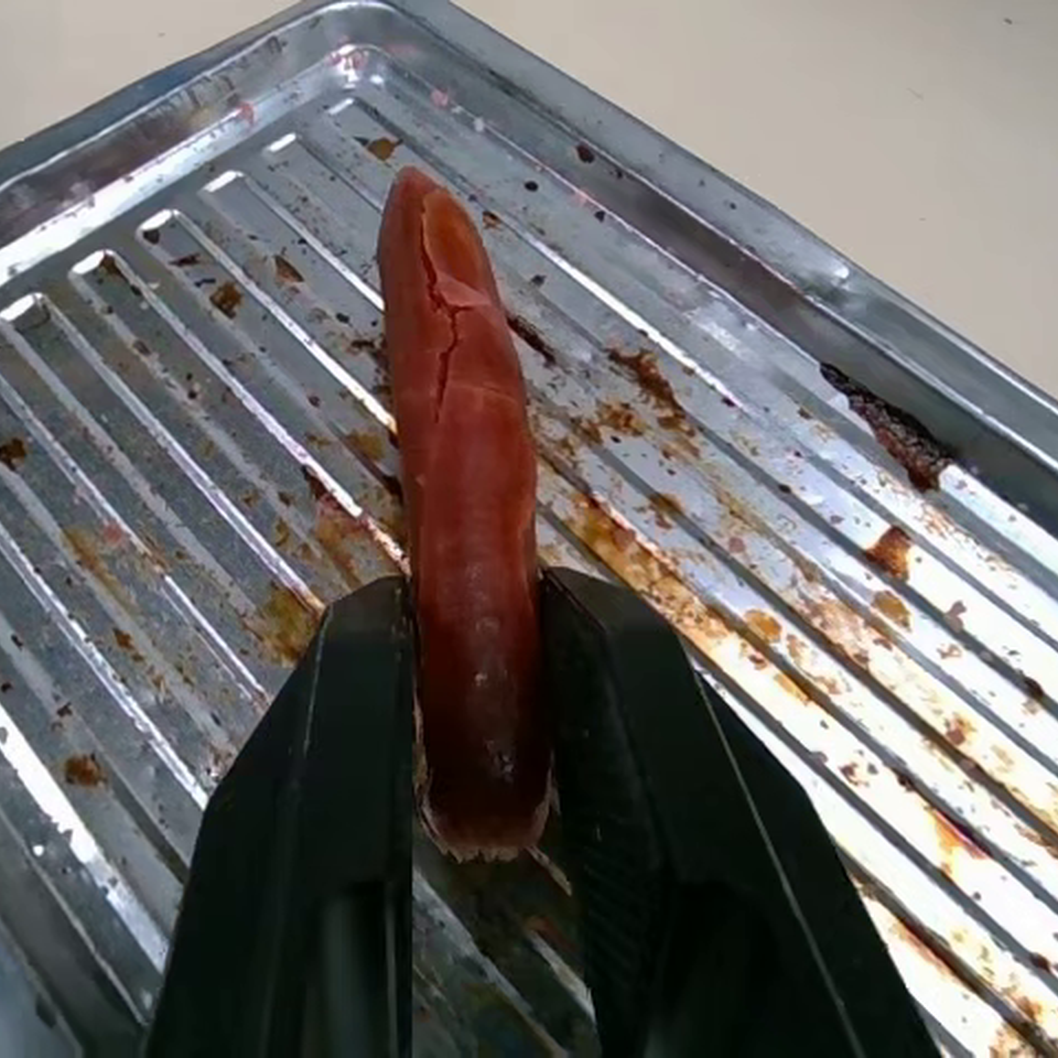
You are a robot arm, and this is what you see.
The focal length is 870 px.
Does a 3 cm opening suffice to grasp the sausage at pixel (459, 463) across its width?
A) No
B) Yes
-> B) Yes
